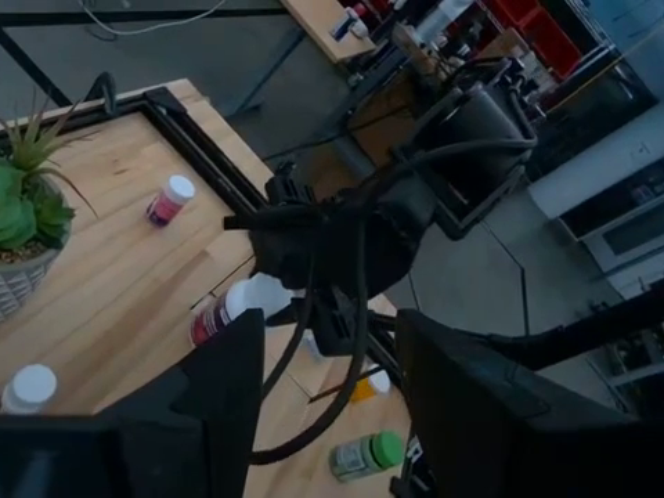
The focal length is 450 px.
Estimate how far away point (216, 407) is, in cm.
6.3
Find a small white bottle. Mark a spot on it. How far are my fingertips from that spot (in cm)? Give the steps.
Where the fingertips would meet: at (334, 331), depth ~ 11.0 cm
Small white bottle: at (31, 389), depth ~ 37.2 cm
Ahead = object depth - fingertip depth = 37.2 - 11.0 = 26.2 cm
Right of the fingertips ~ -23.0 cm
Down from the fingertips ~ 9.5 cm
Straight-line distance = sqrt(ahead**2 + right**2 + down**2) = sqrt(26.2**2 + (-23.0)**2 + 9.5**2) = 36.1 cm
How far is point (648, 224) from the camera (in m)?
5.219
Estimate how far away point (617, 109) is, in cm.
487.6
